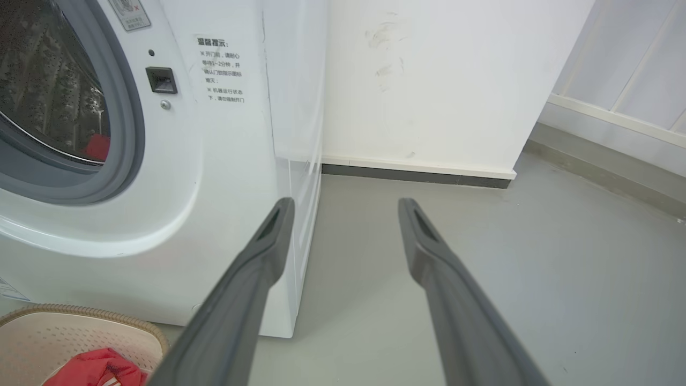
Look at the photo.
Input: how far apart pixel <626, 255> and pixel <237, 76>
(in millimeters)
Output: 1083mm
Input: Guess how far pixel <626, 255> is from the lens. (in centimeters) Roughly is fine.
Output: Maybe 72cm.
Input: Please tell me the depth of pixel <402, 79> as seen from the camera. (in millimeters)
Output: Estimated at 759mm.
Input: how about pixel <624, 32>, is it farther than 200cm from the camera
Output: Nope.
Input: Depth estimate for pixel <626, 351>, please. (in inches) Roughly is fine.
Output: Maybe 20in.
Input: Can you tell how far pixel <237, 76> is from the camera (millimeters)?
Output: Approximately 204mm.
